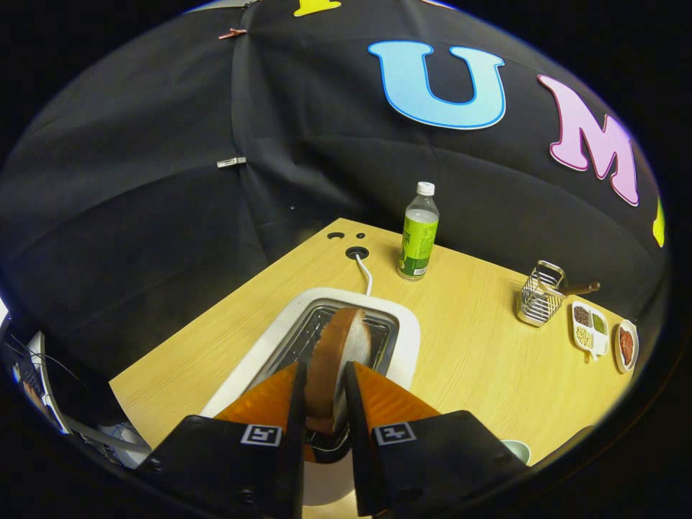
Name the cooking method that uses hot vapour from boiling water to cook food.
Steaming
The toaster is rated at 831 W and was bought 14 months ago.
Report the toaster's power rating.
The toaster is rated at 831 W.
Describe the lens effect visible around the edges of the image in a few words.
Fisheye distortion with dark corners
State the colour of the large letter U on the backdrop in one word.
Blue
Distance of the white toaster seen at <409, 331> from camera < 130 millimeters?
nope
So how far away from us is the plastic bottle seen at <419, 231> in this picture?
The plastic bottle seen at <419, 231> is at a depth of 432 millimeters.
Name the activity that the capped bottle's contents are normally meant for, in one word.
Drinking
